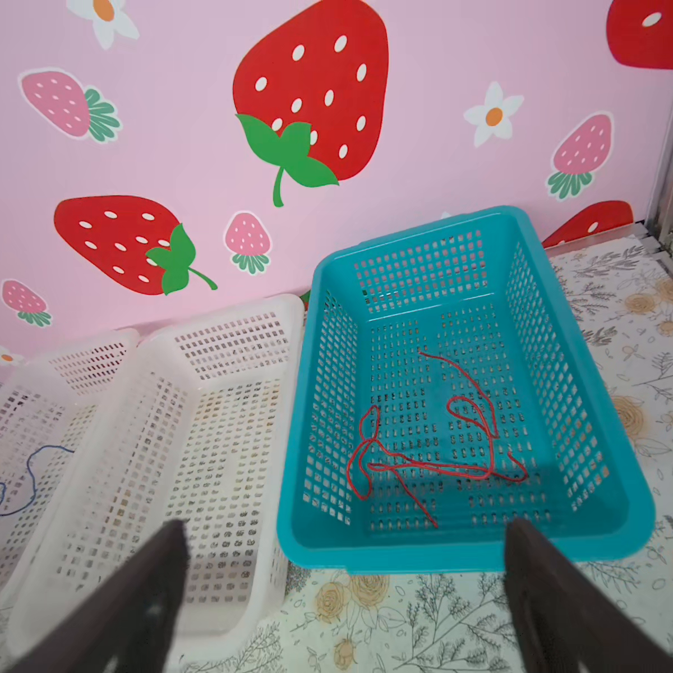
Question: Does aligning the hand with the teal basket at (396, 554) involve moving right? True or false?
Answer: True.

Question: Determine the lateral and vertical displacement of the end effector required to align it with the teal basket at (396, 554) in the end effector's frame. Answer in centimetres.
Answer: The in-plane displacement from the gripper axis to the teal basket at (396, 554) amounts to 3.7 centimetres to the right and 16.2 centimetres down.

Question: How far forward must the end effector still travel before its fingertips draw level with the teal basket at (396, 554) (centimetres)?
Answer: The along-axis distance from the fingertips to the teal basket at (396, 554) works out to 10.5 centimetres.

